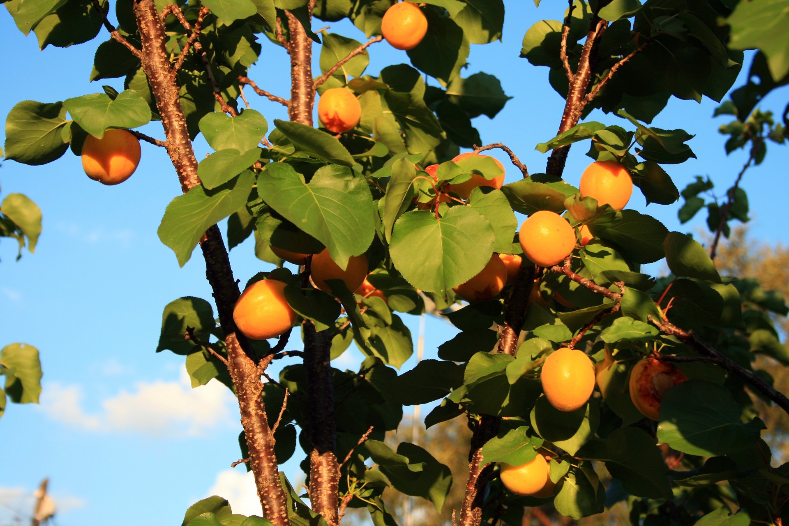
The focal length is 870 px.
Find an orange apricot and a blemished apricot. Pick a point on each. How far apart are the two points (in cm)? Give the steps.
Orange apricot: pixel (567, 379), depth: about 60.8 cm
Blemished apricot: pixel (264, 311), depth: about 64.5 cm
Offset in the image plane: about 22.3 cm
Depth offset = 64.5 - 60.8 = 3.7 cm
Distance = sqrt(offset in the image plane^2 + depth offset^2) = sqrt(22.3^2 + 3.7^2) = 22.6 cm
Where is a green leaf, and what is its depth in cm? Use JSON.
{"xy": [324, 206], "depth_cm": 61.3}
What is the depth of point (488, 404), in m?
0.679
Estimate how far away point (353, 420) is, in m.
0.846
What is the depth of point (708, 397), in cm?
59.7
